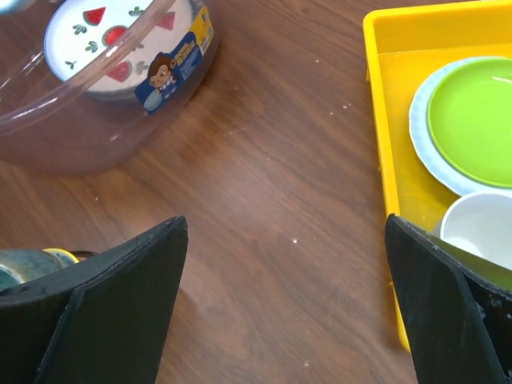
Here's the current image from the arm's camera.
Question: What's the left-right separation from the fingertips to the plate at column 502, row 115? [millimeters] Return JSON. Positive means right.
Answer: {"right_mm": 228}

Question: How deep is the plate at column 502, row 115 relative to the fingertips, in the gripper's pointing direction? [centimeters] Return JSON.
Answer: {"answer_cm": 21.4}

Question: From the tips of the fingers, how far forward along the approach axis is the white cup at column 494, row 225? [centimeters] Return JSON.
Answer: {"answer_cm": 8.9}

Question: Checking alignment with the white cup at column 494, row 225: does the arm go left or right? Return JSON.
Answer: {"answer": "right"}

